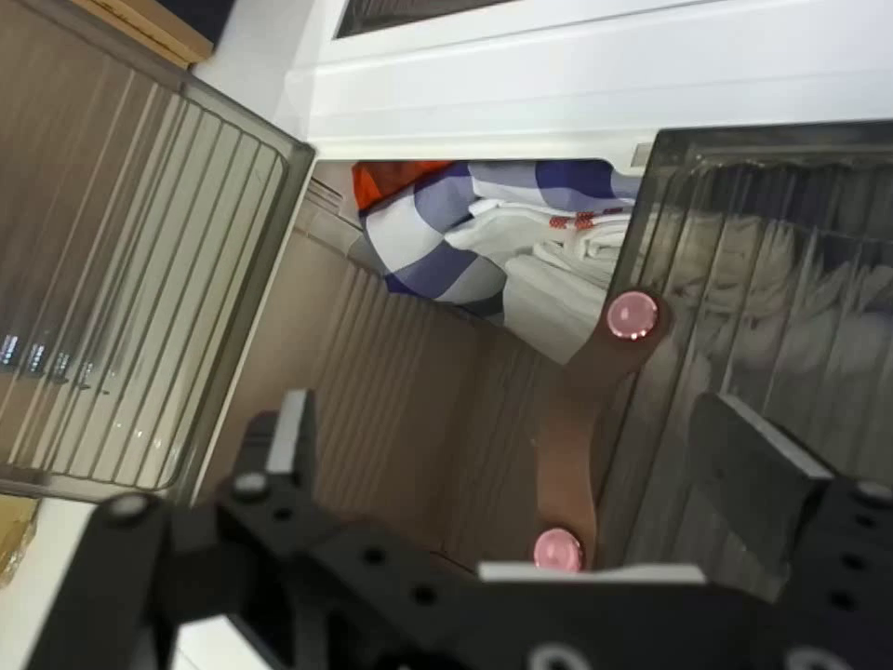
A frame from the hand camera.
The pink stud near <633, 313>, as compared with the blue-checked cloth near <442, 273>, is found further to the right in the image.
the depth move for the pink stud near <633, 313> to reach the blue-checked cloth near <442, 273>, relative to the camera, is farther
